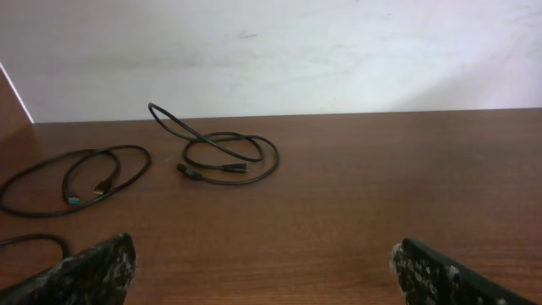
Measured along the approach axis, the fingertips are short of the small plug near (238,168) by 31.4 centimeters.
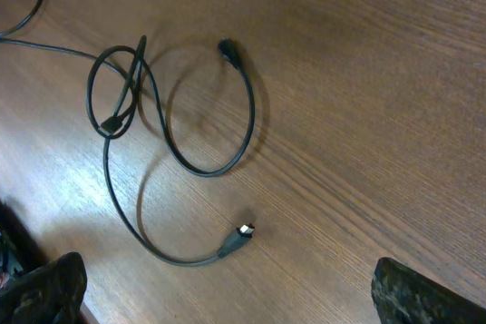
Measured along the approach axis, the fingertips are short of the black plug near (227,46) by 29.0 centimeters.
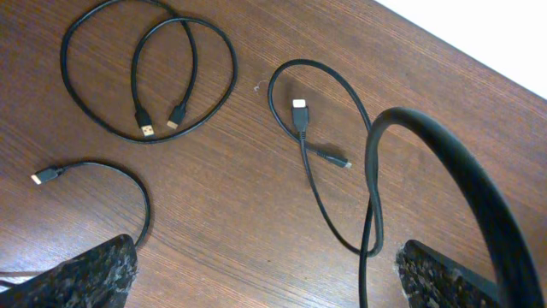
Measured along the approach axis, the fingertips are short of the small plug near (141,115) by 26.4 centimeters.
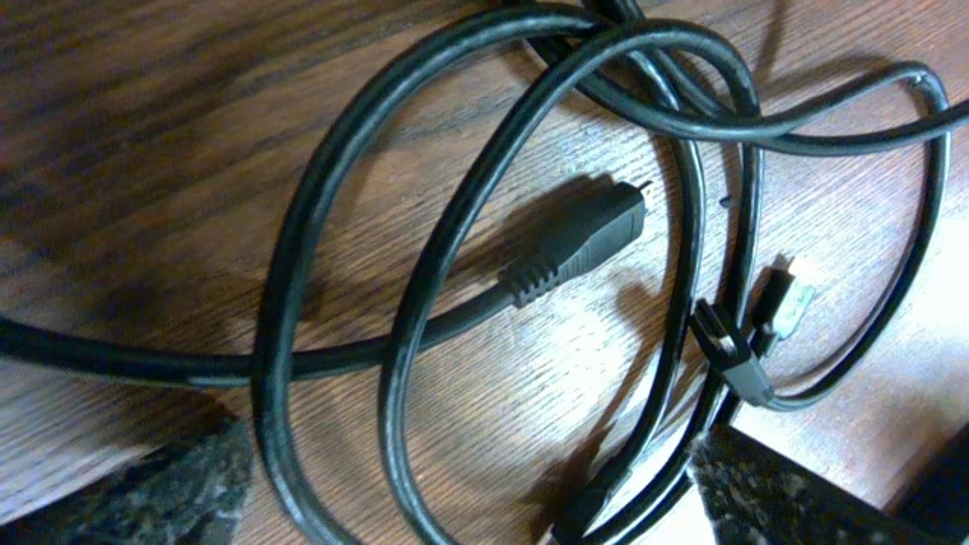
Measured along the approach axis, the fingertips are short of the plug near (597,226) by 3.8 centimeters.
